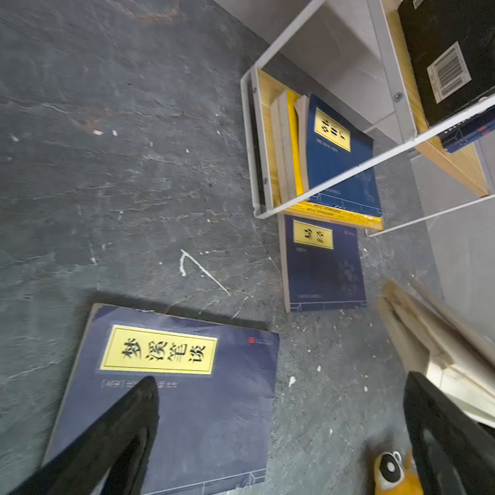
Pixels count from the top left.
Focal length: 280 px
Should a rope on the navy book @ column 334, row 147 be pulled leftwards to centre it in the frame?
Yes

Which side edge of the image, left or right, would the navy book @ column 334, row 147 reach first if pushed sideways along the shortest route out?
Right

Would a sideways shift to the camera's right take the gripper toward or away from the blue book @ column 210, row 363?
Away from

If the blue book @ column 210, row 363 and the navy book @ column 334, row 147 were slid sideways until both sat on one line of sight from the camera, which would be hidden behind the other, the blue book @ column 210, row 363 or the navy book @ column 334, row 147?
The navy book

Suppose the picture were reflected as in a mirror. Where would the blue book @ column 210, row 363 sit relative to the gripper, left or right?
Right

